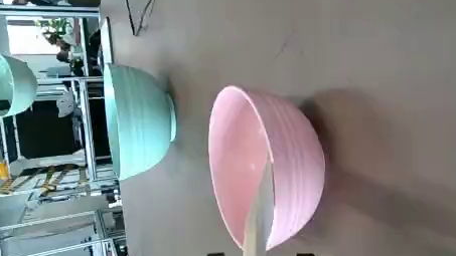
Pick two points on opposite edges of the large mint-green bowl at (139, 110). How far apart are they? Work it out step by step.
True size ≈ 16.6 cm
Opposite edges: (135, 68), (146, 170)
Apparent size = √((146 - 135)² + (170 - 68)²) = 103 px
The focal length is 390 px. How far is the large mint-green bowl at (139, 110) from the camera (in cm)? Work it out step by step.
Depth = focal length · true size / apparent size = 390 · 16.6 / 103 = 62.9 cm
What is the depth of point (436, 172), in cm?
19.3
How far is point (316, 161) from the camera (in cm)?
25.3
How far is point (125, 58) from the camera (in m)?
1.144
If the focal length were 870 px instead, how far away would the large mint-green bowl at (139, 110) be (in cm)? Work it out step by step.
Depth = focal length · true size / apparent size = 870 · 16.6 / 103 = 140.2 cm
